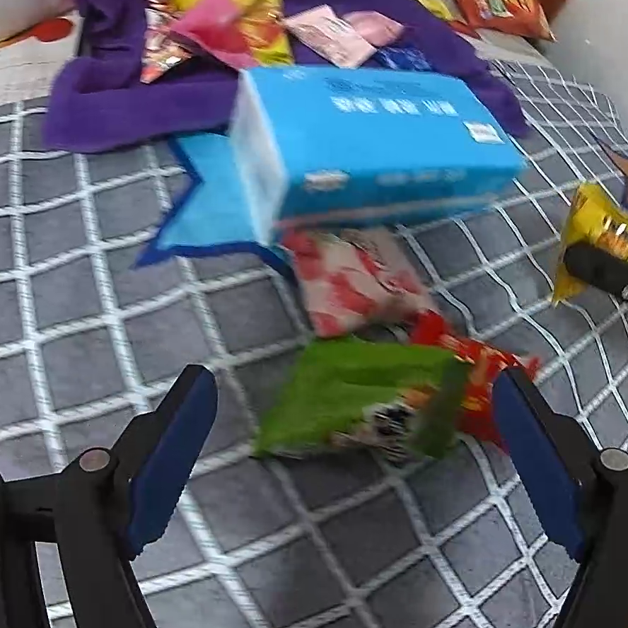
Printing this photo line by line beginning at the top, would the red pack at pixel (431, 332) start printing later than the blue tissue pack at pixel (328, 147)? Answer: yes
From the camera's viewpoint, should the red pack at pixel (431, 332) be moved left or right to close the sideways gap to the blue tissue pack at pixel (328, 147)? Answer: left
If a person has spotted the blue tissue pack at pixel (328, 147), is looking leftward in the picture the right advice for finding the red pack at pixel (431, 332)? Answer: no
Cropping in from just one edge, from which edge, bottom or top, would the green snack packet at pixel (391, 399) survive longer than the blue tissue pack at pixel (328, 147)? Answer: top
